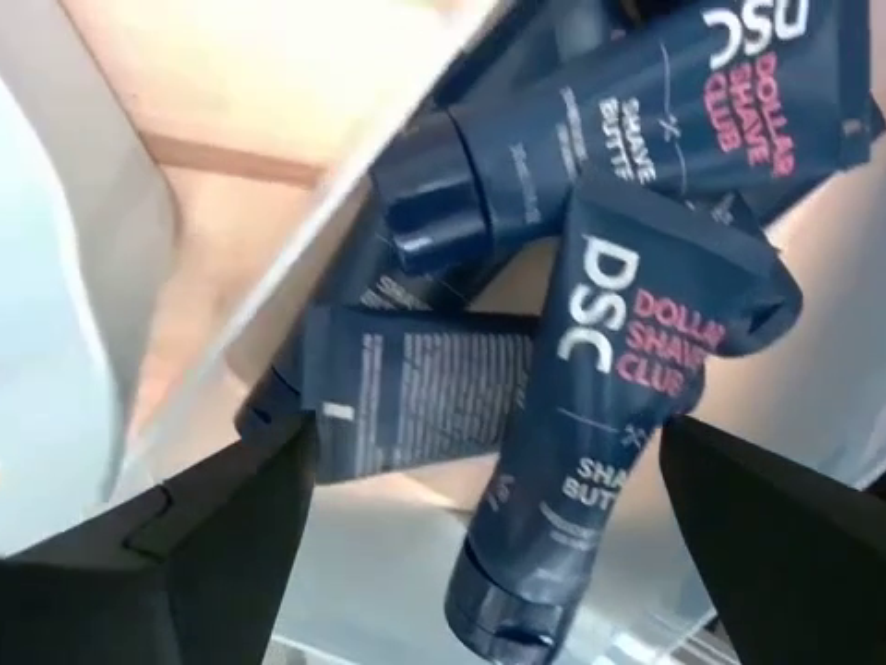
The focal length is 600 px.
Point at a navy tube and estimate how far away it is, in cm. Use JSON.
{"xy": [682, 109], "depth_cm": 10.9}
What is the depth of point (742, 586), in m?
0.08
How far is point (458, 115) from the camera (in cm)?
10.9
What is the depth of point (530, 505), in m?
0.12
